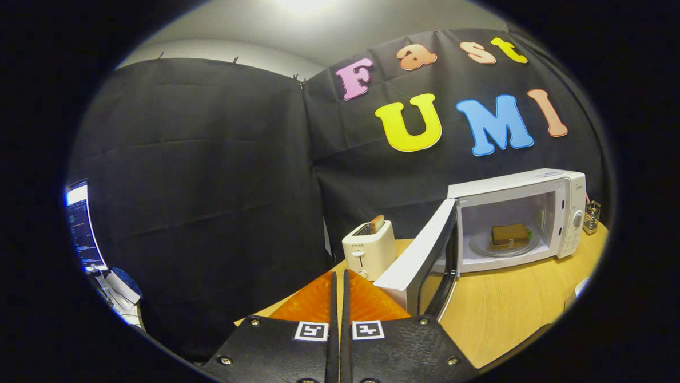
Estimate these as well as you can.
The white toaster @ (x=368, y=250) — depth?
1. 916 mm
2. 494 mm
2.
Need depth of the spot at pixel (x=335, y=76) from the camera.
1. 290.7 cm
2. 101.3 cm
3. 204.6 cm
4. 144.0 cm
2.
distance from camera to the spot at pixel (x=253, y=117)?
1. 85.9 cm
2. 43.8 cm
1.
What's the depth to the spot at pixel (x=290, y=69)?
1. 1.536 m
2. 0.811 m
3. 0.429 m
1.
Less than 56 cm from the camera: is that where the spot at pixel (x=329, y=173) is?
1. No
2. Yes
1.
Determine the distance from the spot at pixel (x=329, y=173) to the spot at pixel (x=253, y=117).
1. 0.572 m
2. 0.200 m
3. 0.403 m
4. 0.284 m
1.
